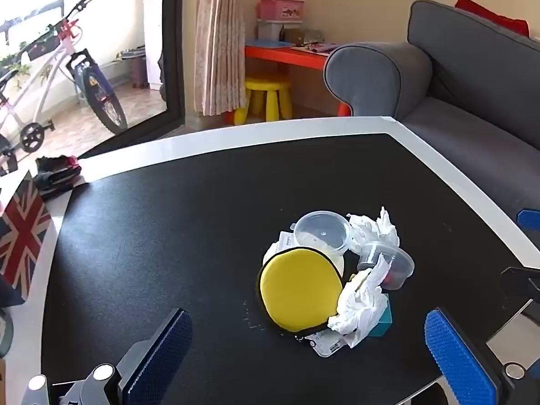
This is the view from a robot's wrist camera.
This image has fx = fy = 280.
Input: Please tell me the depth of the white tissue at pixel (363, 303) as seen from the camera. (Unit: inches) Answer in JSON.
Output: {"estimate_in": 8.4}
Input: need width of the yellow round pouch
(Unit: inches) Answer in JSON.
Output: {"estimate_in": 2.8}
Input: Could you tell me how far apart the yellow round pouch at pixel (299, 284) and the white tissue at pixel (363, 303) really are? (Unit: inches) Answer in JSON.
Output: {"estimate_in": 2.1}
